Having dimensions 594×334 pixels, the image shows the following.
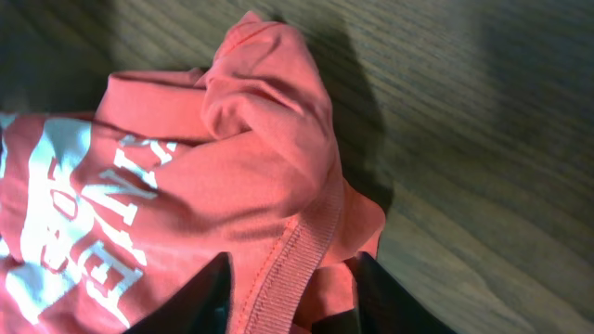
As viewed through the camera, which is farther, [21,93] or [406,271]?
[21,93]

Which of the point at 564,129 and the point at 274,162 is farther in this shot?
the point at 564,129

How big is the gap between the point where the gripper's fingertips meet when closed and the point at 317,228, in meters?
0.039

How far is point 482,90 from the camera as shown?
0.175m

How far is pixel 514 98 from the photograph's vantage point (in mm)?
172

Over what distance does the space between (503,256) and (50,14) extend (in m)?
0.350

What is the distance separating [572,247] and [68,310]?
11.40 inches

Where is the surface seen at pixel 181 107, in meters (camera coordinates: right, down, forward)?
(-0.067, -0.035, 0.178)

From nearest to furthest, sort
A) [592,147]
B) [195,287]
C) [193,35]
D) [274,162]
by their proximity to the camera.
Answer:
[195,287] < [274,162] < [592,147] < [193,35]

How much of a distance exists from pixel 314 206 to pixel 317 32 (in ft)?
0.388

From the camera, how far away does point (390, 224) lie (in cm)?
17.9

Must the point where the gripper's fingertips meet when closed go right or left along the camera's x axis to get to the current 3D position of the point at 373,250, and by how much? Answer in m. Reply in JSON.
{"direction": "right", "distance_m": 0.047}

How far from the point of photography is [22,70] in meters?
0.227

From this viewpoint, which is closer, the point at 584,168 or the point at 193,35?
the point at 584,168

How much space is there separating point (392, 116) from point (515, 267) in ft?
0.358

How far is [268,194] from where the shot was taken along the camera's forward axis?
13.6 cm

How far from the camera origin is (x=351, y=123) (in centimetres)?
18.6

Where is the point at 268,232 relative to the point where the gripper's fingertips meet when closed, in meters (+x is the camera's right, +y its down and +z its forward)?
(-0.011, -0.005, 0.041)

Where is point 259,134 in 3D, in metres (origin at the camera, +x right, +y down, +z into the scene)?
(-0.016, -0.015, 0.140)

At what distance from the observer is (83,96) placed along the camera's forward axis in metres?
0.217

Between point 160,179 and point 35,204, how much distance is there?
0.301 feet

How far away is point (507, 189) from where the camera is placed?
0.170 meters

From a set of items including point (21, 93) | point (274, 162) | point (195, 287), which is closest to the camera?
point (195, 287)

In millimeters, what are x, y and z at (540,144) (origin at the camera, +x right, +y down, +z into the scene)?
(139, -12, 168)

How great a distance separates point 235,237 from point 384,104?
0.117m

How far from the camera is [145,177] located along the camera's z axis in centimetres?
17.2

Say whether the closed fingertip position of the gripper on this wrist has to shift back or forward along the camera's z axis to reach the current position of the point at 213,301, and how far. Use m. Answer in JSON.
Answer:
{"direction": "back", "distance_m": 0.021}
